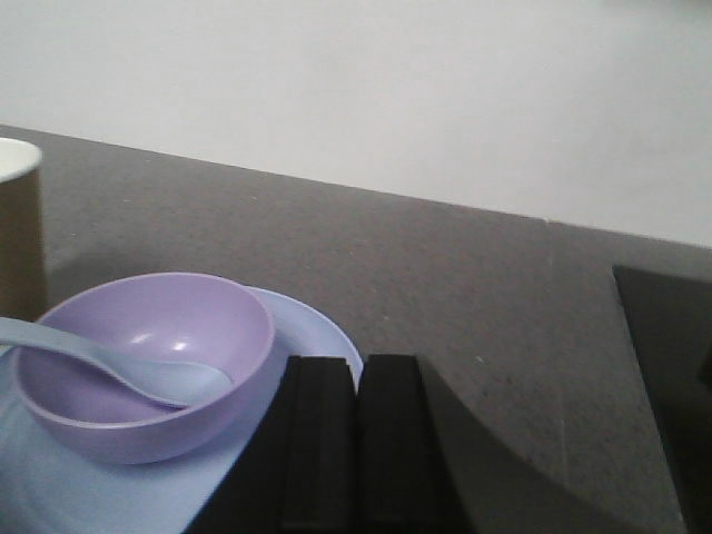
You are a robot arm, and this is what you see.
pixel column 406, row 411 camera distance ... 94 mm
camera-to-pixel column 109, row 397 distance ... 325 mm
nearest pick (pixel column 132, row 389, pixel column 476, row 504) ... pixel column 476, row 504
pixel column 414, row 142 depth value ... 652 mm
